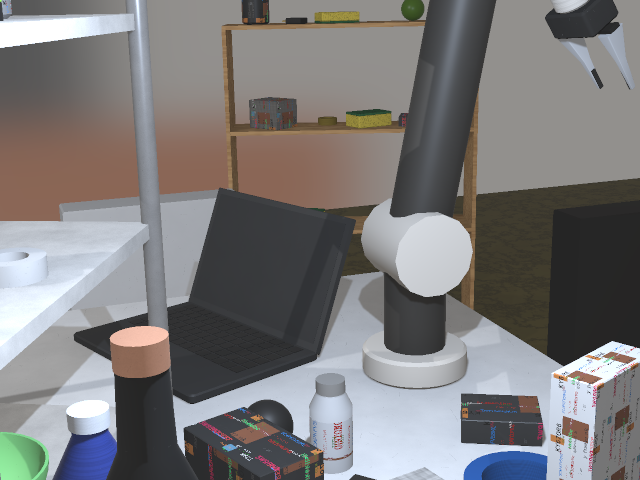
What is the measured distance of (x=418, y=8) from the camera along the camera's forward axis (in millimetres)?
2593

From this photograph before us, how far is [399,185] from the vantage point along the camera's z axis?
112.0 cm

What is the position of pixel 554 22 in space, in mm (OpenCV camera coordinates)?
(292, -271, 1155)

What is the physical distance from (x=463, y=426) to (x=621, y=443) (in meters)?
0.25

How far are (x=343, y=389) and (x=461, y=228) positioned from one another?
0.28 m

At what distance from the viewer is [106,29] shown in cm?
85.8

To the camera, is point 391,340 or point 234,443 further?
point 391,340

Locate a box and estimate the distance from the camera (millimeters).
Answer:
(501, 420), 987 millimeters

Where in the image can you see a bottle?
(332, 423)

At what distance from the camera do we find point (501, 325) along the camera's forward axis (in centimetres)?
358.7

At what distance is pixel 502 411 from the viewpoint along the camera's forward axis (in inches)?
39.68

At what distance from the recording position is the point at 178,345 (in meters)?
1.26

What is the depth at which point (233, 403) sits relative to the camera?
1.11 metres

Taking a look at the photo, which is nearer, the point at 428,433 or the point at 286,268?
the point at 428,433

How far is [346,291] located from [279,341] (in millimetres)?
272

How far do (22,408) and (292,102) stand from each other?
5.624 feet

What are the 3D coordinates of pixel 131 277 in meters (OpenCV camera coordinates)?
(-0.447, 0.089, 2.198)

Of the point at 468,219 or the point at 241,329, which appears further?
the point at 468,219

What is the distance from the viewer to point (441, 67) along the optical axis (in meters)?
1.07
